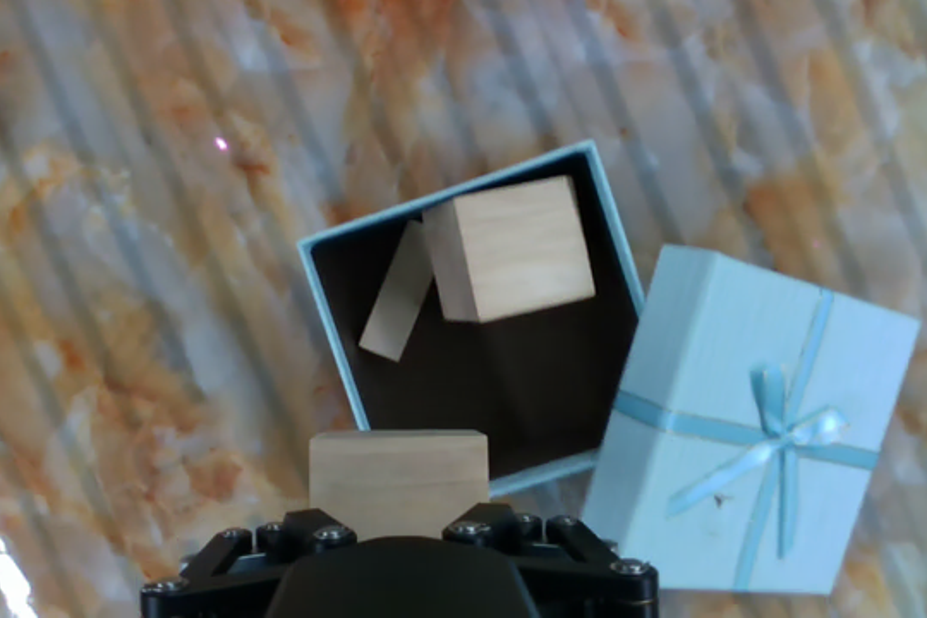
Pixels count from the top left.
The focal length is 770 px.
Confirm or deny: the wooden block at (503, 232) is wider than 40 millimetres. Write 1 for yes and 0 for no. 1
